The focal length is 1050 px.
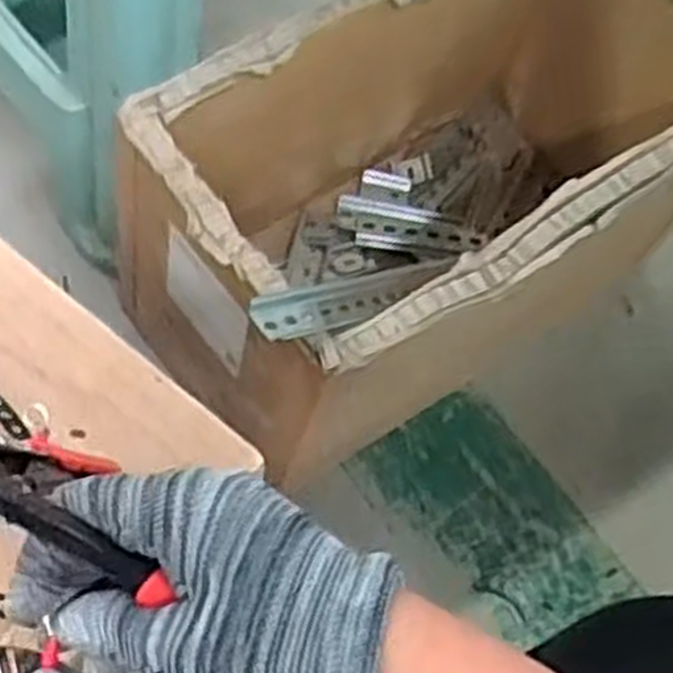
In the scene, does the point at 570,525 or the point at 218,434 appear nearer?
the point at 218,434

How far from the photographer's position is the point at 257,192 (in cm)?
90.9

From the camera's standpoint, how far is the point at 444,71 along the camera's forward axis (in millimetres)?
985

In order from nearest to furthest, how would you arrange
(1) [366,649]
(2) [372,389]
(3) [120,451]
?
(1) [366,649] < (3) [120,451] < (2) [372,389]

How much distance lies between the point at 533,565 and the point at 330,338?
336 mm

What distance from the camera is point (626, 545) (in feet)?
3.13

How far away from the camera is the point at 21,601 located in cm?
32.0

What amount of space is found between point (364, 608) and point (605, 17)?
760 millimetres

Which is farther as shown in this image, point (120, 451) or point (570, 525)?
point (570, 525)

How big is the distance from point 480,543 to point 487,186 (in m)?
0.34

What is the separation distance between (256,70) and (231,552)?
0.54 metres

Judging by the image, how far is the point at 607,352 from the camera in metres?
1.01

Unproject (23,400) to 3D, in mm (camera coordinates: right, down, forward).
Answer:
(-175, 34, 574)

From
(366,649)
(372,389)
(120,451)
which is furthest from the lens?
(372,389)

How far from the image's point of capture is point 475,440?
0.95m

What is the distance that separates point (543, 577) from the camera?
901 millimetres

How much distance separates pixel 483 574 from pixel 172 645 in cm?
61.9

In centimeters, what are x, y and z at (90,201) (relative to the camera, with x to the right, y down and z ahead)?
(-21.7, -11.9, 93.5)

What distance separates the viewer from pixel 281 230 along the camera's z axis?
0.98 metres

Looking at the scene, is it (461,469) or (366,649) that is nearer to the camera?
(366,649)

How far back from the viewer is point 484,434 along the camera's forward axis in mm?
956

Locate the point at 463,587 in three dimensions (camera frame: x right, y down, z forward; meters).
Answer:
(0.106, 0.209, 0.877)

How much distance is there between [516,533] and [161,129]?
1.470 feet
